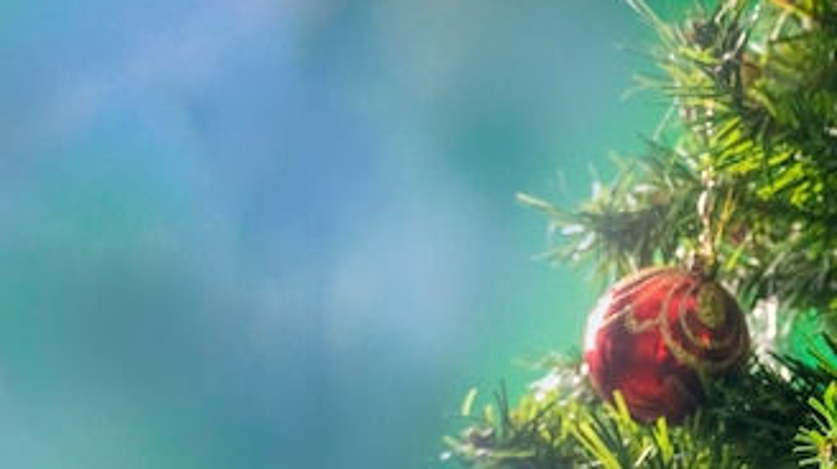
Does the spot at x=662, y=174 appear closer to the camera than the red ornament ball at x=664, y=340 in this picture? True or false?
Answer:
false
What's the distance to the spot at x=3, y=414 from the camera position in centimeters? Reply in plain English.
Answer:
Its depth is about 73.2 cm.
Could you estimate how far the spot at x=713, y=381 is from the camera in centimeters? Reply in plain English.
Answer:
I'd estimate 53.8 cm.
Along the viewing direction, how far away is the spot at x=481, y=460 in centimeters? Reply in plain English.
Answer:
I'd say 55.0 cm.
